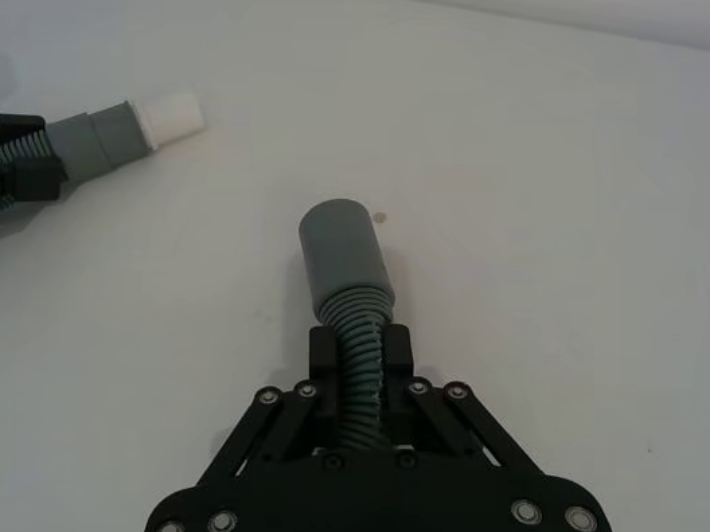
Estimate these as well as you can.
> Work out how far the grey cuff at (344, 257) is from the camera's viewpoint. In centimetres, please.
The camera is 17.7 centimetres from the grey cuff at (344, 257).
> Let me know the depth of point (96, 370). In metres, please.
The camera is 0.173 metres from point (96, 370).
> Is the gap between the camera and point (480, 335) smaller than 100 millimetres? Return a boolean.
False
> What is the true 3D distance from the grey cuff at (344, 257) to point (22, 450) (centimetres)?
Just about 11.9 centimetres.
